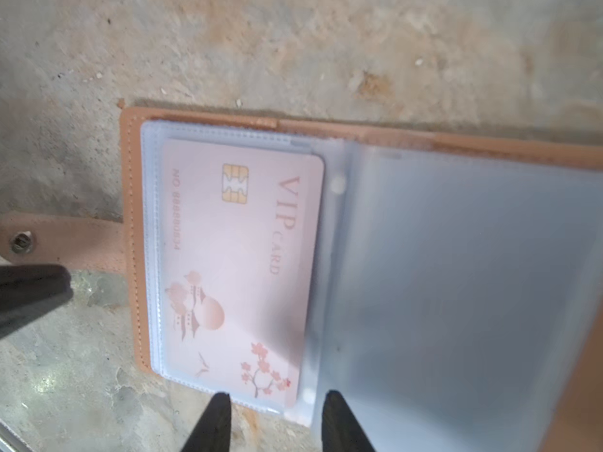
The pink VIP card at (241, 259), the blue-grey sleeves at (475, 290): which is nearer to the fingertips?
Options: the pink VIP card | the blue-grey sleeves
the pink VIP card
